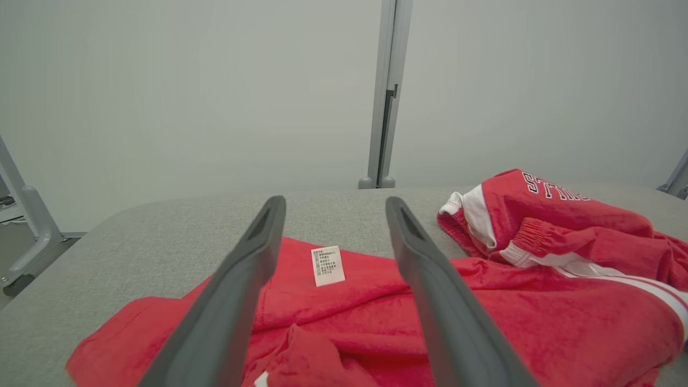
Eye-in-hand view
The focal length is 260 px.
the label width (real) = 0.025 metres
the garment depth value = 0.190 metres
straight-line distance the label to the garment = 0.146 metres
